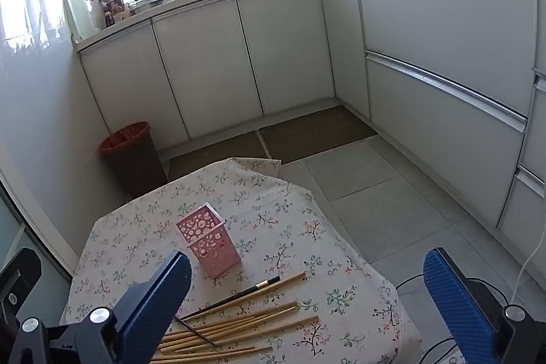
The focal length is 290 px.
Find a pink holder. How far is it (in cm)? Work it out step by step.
Position in the image: (220, 260)
Edge pixels: (192, 212), (229, 268)
Apparent span = sqrt((229 - 192)^2 + (268 - 212)^2) = 67 px
Real span: about 12.1 cm
Depth = focal length * real span / apparent span = 290 * 12.1 / 67 = 52.4 cm
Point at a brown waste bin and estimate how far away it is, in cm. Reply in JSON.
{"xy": [128, 152], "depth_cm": 104.9}
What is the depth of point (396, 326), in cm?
36.3
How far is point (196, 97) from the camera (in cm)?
131.5
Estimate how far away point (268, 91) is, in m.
1.429
